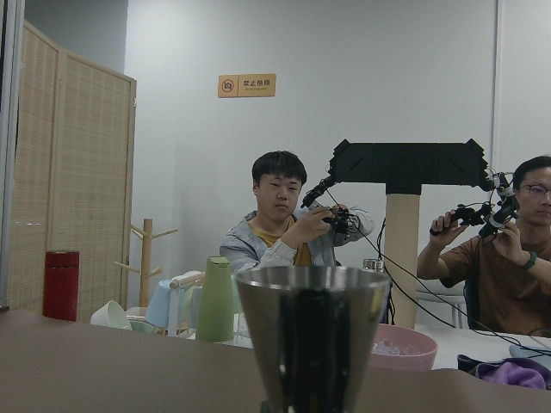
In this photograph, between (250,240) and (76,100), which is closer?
(250,240)

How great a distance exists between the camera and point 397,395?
1.664 feet

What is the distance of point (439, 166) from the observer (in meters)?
1.137

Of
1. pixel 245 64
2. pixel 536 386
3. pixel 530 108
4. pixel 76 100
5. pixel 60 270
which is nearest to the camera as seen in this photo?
pixel 536 386

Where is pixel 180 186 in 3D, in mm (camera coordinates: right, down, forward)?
(-661, -156, 2765)

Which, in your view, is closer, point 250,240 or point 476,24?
point 250,240

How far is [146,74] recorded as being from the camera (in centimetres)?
285.8

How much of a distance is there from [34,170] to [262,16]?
1.812 metres

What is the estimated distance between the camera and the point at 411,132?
2421mm

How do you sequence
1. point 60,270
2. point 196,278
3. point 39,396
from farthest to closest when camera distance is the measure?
point 196,278, point 60,270, point 39,396

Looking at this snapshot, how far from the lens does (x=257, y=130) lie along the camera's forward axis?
264.7cm

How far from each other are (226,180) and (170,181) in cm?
41.9

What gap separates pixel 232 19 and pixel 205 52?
0.940 feet

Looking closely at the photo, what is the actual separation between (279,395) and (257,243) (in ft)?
4.593

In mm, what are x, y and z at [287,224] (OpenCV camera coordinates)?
(45, 65, 1609)

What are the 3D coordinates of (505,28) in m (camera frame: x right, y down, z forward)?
(1.326, -1.040, 2.297)

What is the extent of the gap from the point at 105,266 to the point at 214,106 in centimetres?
134.4

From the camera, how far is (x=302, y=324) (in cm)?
13.6

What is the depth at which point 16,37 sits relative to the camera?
79.9 centimetres

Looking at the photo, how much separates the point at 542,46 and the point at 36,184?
2.658 metres

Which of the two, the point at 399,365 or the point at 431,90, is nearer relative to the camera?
the point at 399,365

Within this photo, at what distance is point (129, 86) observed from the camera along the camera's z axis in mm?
1935

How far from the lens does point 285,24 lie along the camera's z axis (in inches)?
103.25
